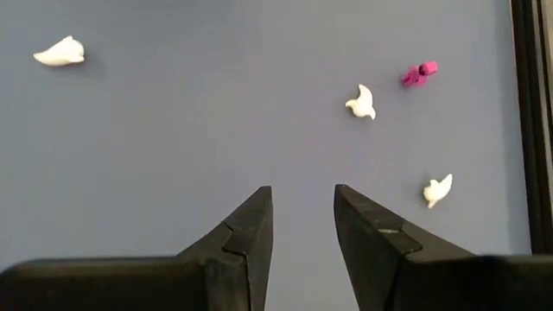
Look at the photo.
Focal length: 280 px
Looking at this photo, what's the depth of the point at (403, 67)? (in cm) Answer: Somewhere near 26.9 cm.
Looking at this photo, what's the depth of the point at (377, 250)? (in cm) Answer: Somewhere near 7.1 cm.
Looking at this photo, what's the depth of the point at (352, 12)? (in cm) Answer: Somewhere near 26.5 cm.
Looking at this photo, what's the depth of the point at (104, 196)? (in cm) Answer: Somewhere near 19.3 cm.
Looking at this photo, what's the depth of the point at (532, 218)? (in cm) Answer: Somewhere near 27.4 cm.
Looking at this photo, what's the depth of the point at (177, 145)? (in cm) Answer: Somewhere near 21.0 cm.
Give me the range from the camera to the point at (89, 43). (in cm) Answer: Looks like 20.6 cm.
